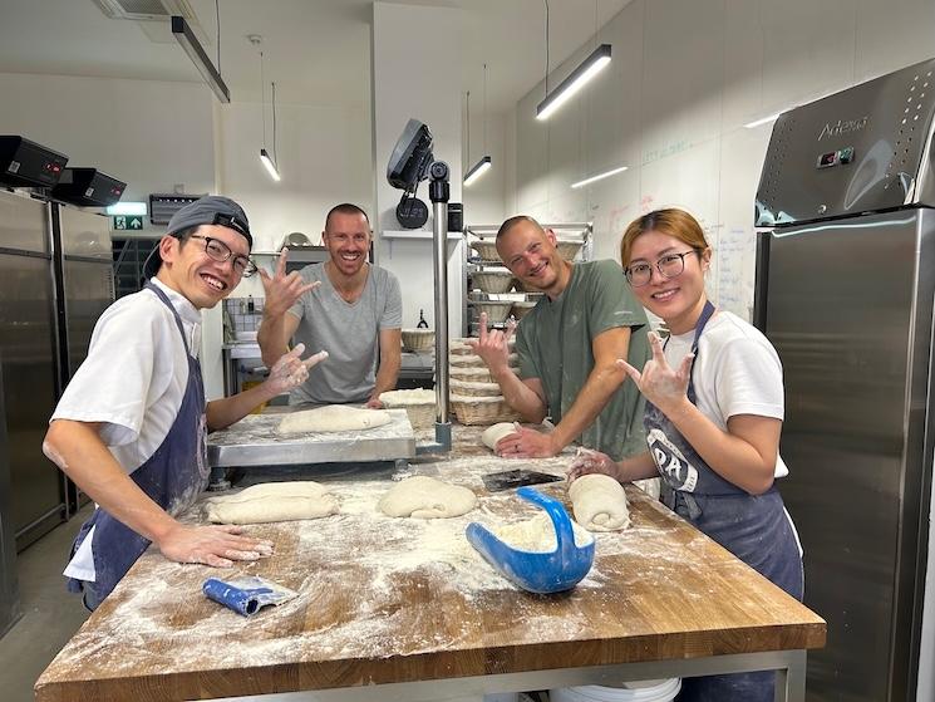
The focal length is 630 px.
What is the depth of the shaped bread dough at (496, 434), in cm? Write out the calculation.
Opposite edges: (487, 448), (515, 423)
True size ≈ 12.5 cm
Size in the image = √((515 - 487)² + (448 - 423)²) = 38 px
Distance from the camera = focal length × true size / size in the image = 630 × 12.5 / 38 = 207.2 cm
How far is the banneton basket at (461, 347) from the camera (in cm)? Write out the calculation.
Opposite edges: (449, 351), (474, 351)
True size ≈ 10.4 cm
Size in the image = 474 - 449 = 25 px
Distance from the camera = focal length × true size / size in the image = 630 × 10.4 / 25 = 262.1 cm
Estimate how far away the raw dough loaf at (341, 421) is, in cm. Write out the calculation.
Opposite edges: (278, 423), (389, 414)
True size ≈ 33.1 cm
Size in the image = √((389 - 278)² + (423 - 414)²) = 111 px
Distance from the camera = focal length × true size / size in the image = 630 × 33.1 / 111 = 187.9 cm
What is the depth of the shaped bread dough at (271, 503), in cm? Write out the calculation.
Opposite edges: (204, 508), (336, 498)
True size ≈ 31.6 cm
Size in the image = √((336 - 204)² + (508 - 498)²) = 132 px
Distance from the camera = focal length × true size / size in the image = 630 × 31.6 / 132 = 150.8 cm
